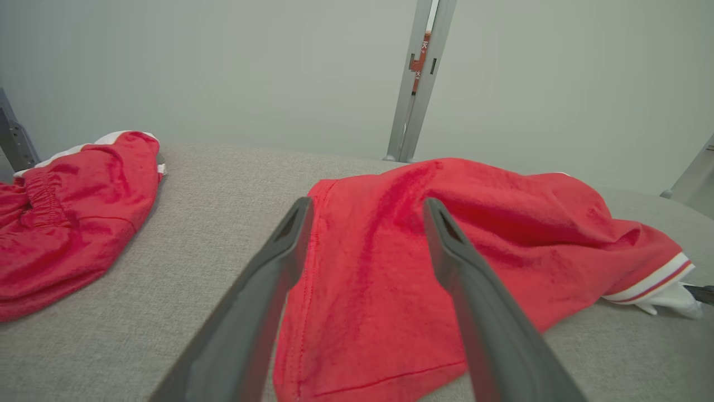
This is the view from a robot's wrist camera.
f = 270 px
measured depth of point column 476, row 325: 6cm.
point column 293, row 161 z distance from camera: 39cm.
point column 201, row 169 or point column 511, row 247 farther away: Point column 201, row 169.
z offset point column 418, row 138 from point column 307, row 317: 57cm.
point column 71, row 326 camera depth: 16cm.
